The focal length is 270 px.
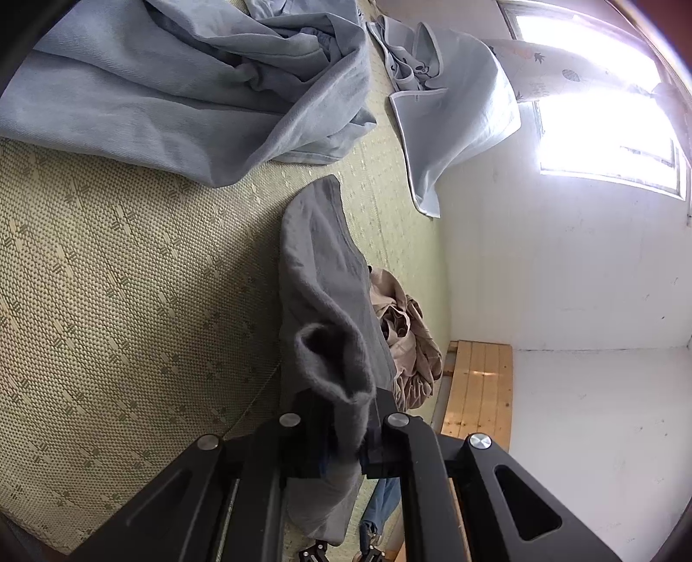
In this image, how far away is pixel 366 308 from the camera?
0.34m

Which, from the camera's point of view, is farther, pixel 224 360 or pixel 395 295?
pixel 395 295

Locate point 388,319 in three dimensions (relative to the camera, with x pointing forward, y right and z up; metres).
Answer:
(0.480, 0.086, -0.035)

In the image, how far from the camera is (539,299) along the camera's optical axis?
1264 mm

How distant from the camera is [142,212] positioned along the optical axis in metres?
0.13

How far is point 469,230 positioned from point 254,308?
132.3 cm

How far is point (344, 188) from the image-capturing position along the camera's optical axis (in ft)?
1.15

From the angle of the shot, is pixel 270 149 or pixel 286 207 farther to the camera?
pixel 286 207

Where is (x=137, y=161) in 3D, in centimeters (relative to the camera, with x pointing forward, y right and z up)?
(10.0, -11.3, 7.7)

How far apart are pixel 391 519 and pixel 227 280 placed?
3.585ft

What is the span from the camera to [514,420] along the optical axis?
1.15m

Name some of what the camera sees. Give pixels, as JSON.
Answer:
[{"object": "grey garment", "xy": [320, 277]}]

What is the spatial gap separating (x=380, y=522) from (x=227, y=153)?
2.756ft

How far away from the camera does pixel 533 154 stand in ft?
2.83

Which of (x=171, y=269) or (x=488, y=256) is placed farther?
(x=488, y=256)

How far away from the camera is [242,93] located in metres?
0.16

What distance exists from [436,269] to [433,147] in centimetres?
51.8

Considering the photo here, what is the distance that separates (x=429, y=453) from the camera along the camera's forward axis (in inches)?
2.46
